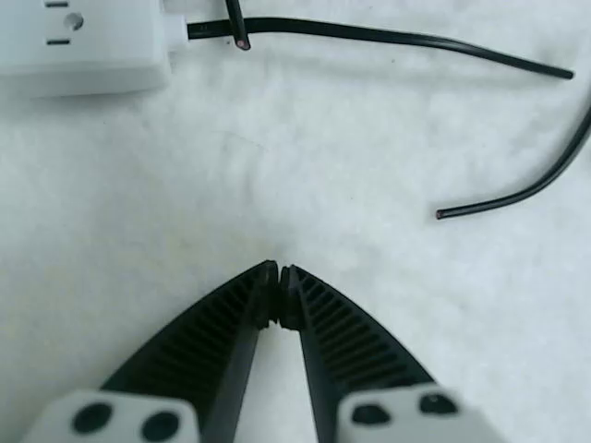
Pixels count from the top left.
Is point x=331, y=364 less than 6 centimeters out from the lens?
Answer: no
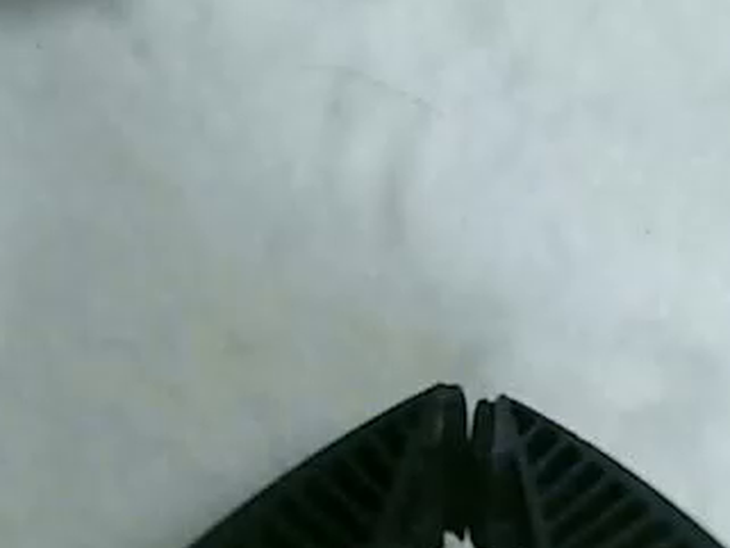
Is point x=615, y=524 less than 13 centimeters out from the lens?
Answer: yes
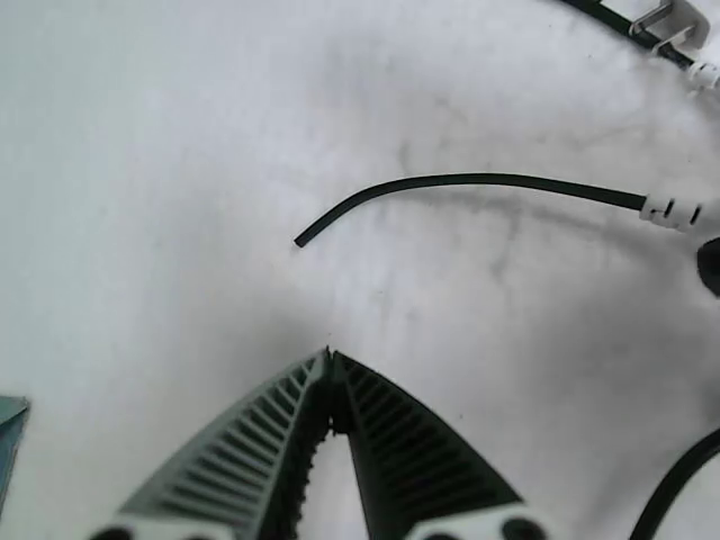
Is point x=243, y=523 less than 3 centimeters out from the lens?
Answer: no
